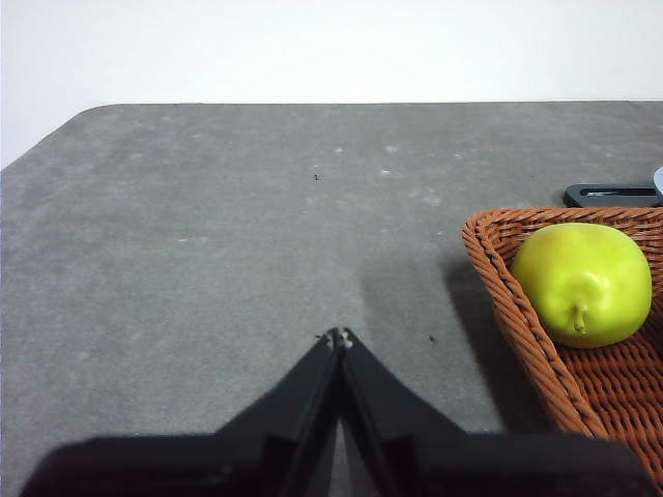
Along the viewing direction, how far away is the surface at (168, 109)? Roughly 69.0 cm.
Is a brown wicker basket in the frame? Yes.
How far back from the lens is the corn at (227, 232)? No corn in view.
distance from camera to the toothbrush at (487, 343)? Not in the image.
